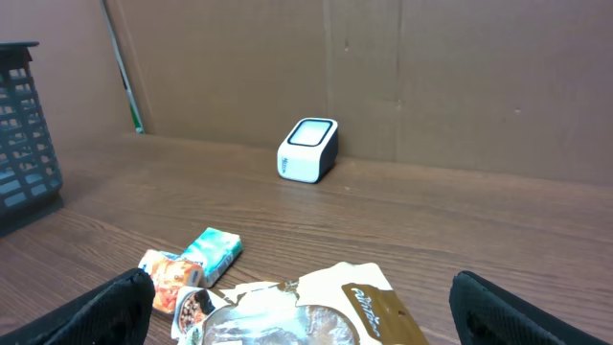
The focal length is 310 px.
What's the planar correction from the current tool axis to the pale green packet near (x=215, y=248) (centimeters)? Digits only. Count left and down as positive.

[+10.8, +17.1]

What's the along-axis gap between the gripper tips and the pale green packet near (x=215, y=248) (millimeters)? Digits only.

232

